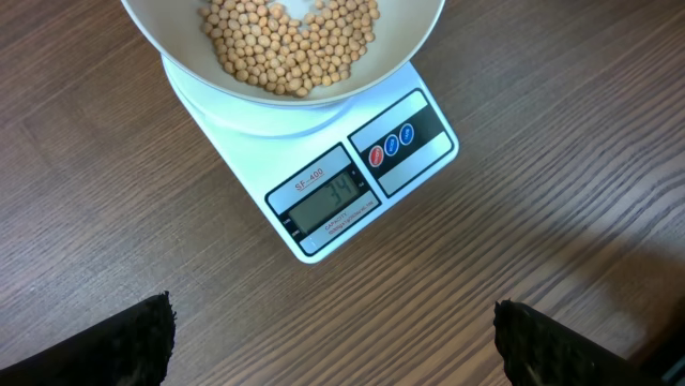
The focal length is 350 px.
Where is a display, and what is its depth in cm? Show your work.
Pixel: (338, 192)
Endpoints: (296, 223), (352, 181)
Size in the image = sqrt((352 - 296)**2 + (223 - 181)**2) = 70 px
Real size ~ 5.1 cm
Distance from the camera = focal length * real size / size in the image = 350 * 5.1 / 70 = 25.5 cm
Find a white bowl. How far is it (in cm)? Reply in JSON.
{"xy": [167, 19], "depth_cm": 18.9}
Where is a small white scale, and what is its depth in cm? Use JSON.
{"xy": [326, 175], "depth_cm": 24.8}
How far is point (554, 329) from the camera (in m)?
0.07
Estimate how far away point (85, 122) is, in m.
0.24
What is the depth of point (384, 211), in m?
0.26
